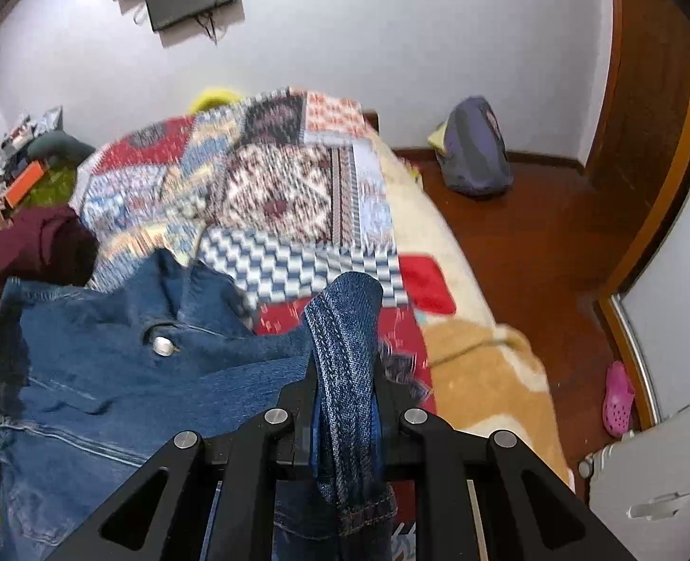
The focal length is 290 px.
- i need the depth for the patchwork quilt at pixel (273, 184)
Give it in cm. Format: JSON
- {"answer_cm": 43.0}
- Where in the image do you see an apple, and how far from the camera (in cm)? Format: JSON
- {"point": null, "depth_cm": null}
- How much is the distance from point (465, 138) to point (431, 171)? Give it in cm. Format: JSON
- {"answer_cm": 25.5}
- Point to the grey-purple bag. Format: JSON
- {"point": [477, 150]}
- Depth of point (198, 275) from the viewer? Give it in cm. Format: JSON
- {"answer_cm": 24.2}
